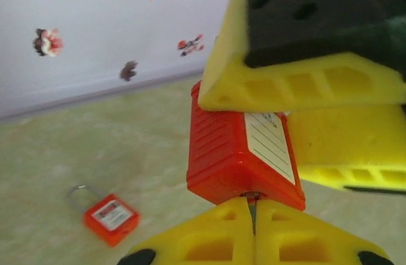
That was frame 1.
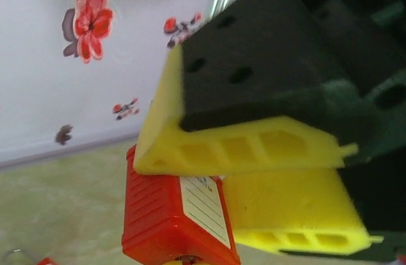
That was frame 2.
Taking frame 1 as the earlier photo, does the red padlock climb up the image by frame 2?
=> no
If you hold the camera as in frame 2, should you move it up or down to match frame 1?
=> down
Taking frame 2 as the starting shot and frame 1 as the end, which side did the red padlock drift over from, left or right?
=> left
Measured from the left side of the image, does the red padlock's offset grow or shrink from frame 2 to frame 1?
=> grow
